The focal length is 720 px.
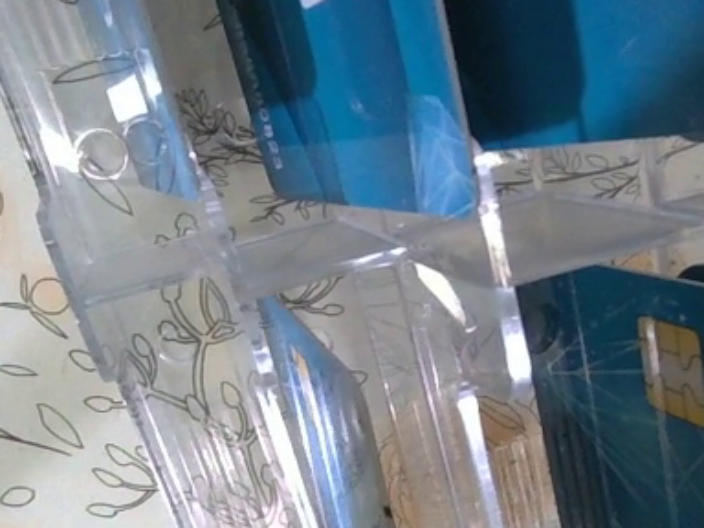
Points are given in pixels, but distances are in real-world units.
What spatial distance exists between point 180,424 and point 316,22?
0.299 feet

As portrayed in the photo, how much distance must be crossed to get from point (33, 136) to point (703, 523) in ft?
0.386

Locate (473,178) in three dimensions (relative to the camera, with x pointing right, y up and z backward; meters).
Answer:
(0.011, 0.007, -0.062)

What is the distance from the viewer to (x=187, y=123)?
0.131 m

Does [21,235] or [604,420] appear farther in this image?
[21,235]

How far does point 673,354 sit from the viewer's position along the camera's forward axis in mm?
70

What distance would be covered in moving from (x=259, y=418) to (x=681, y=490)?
0.088 meters

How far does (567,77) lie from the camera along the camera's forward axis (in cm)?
6.3

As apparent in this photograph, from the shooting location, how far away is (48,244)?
13.2 centimetres

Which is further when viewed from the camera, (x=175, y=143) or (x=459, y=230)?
(x=175, y=143)

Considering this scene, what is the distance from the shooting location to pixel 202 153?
0.433 ft

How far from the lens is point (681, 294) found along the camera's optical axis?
0.067 metres

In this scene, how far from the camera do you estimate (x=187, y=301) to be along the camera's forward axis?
13.7cm

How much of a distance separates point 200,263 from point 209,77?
0.107ft

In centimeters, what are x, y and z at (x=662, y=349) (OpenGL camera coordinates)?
(3.2, -0.9, -7.2)

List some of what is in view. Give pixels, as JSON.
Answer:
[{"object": "clear rack", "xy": [142, 253]}, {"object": "credit card", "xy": [316, 406]}]

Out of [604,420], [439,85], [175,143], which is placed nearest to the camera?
[439,85]

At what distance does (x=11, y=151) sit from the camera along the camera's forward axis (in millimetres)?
128
